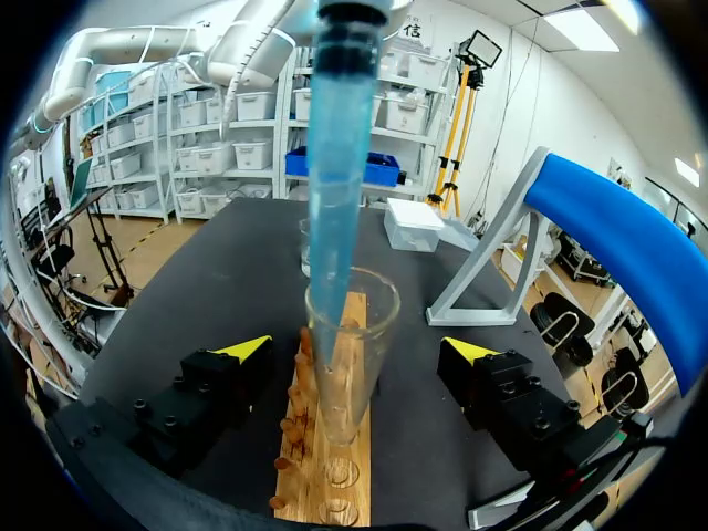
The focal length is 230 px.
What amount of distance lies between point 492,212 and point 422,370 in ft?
8.719

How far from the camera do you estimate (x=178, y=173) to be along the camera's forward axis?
5.248 ft

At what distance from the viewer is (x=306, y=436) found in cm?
15.9

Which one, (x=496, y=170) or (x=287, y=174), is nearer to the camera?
(x=287, y=174)

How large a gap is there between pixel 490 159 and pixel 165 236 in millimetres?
3352

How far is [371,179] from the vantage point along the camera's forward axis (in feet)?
5.370

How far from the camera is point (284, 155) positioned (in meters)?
1.581

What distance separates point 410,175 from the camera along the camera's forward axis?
2.098m

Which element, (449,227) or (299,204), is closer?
(449,227)

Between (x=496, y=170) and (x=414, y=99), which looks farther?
(x=496, y=170)

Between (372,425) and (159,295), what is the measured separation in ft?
1.179

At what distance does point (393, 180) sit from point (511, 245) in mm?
1382

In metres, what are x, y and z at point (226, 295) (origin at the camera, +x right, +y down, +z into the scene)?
(-0.198, 0.056, 0.307)

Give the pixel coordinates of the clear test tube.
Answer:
(354, 332)

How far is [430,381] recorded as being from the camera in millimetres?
239

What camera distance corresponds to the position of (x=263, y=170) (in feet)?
5.482

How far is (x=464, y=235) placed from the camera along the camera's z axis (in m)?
0.517

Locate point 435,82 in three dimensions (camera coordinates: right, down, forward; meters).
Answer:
(0.548, -1.262, 1.253)
